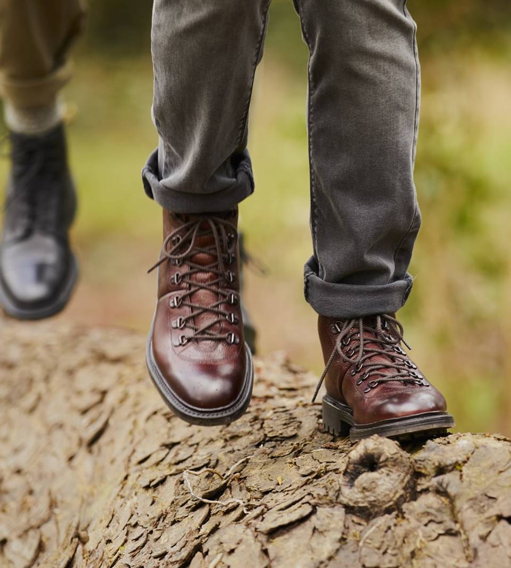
1. What's the overall length of the rolled-up jean cuff @ x=195, y=198? Reply in plain English.
0.122 m.
2. I need the width of the leather hiking boot @ x=200, y=321. Reply in plain English.
About 0.101 m.
3. dist the rolled-up jean cuff @ x=195, y=198 to the leather hiking boot @ x=200, y=321? Reply in plain English.
About 0.138 m.
4. Farther one, the grey sock @ x=33, y=117 or the leather hiking boot @ x=200, y=321? Reply in plain English.
The grey sock.
5. Report the depth value at the rolled-up jean cuff @ x=195, y=198. Reply in plain English.
I'd estimate 1.100 m.
